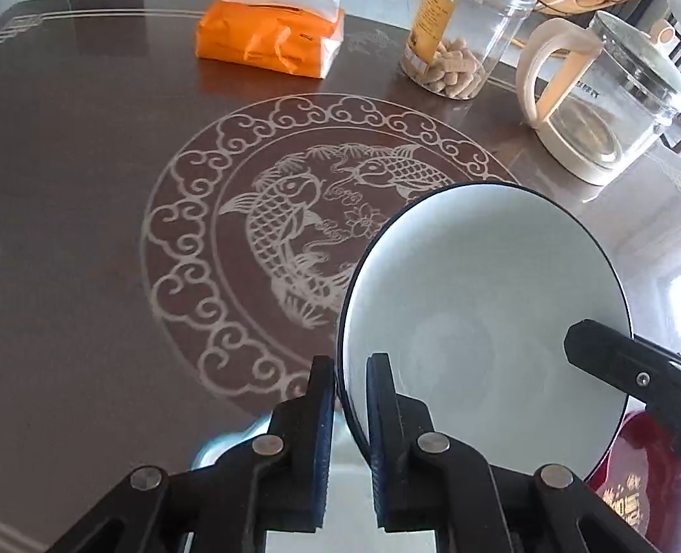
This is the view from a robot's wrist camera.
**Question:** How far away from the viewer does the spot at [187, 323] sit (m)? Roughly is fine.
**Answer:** 0.25

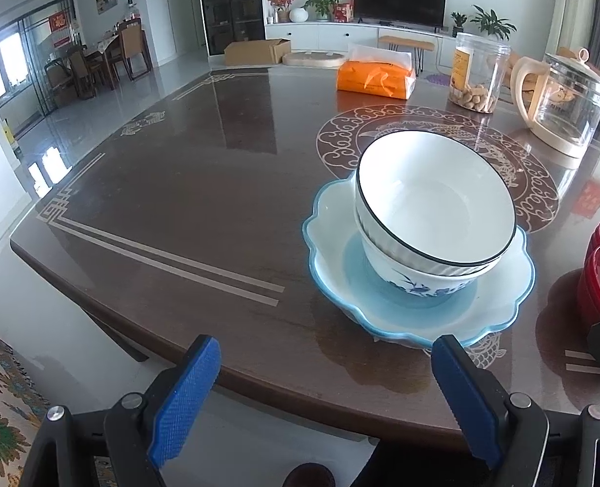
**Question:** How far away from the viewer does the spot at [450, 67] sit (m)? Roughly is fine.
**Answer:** 2.18

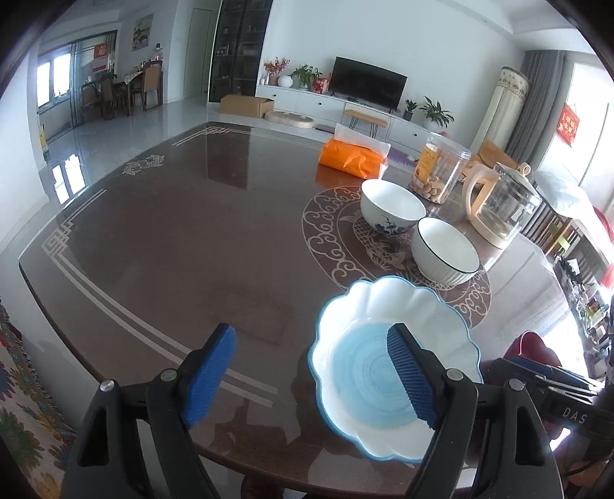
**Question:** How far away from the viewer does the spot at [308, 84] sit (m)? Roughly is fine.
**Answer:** 2.28

